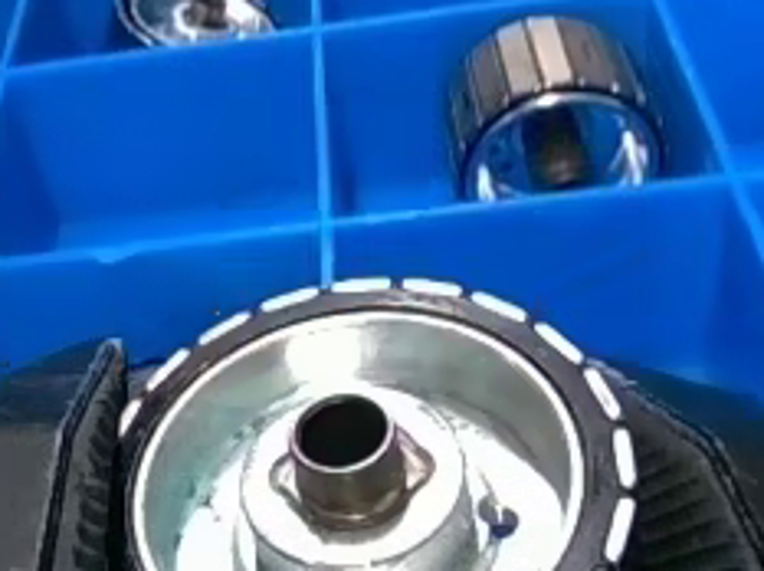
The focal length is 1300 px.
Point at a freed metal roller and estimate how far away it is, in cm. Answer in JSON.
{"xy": [552, 113], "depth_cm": 18.6}
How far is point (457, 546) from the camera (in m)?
0.077
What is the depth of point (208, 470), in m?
0.090
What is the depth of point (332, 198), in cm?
18.5
